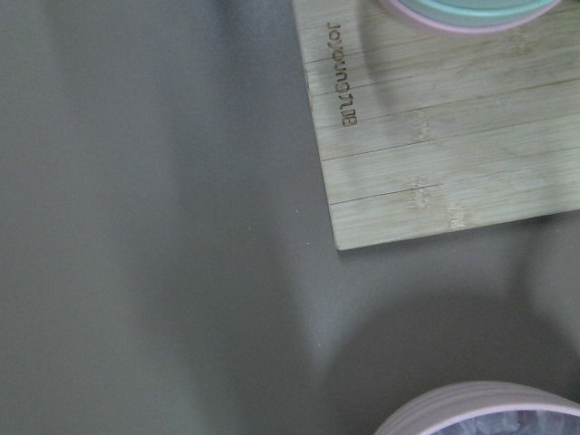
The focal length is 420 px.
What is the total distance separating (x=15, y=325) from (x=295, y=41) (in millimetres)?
311

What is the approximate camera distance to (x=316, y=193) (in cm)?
31.1

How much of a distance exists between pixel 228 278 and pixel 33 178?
170 mm

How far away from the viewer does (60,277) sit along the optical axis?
0.328 meters

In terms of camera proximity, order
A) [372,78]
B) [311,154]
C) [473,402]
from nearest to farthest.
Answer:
[473,402] → [372,78] → [311,154]

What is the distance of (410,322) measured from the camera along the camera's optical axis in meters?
0.313

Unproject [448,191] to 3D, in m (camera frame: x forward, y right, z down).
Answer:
(0.289, 0.108, -0.017)

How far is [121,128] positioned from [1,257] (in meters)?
0.143

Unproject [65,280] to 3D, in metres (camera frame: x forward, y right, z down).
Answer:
(0.328, -0.177, 0.050)

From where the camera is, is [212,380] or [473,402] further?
[212,380]

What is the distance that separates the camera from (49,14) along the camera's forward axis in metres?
0.315

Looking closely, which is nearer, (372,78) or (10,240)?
(372,78)

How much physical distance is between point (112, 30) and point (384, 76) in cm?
20.4

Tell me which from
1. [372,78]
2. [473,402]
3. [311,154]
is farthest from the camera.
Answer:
[311,154]

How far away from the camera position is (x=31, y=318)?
33.2 centimetres

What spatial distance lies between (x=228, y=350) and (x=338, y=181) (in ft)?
0.507

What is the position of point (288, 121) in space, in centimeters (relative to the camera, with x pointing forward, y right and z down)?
(30.9, -0.2, -6.9)

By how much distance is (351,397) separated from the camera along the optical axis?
320 mm

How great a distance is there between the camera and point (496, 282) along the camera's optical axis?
30.7 centimetres

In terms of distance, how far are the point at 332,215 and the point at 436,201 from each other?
0.072 meters

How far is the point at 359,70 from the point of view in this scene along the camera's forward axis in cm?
28.7

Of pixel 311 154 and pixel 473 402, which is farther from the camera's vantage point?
pixel 311 154

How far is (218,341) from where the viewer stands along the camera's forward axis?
0.324 m
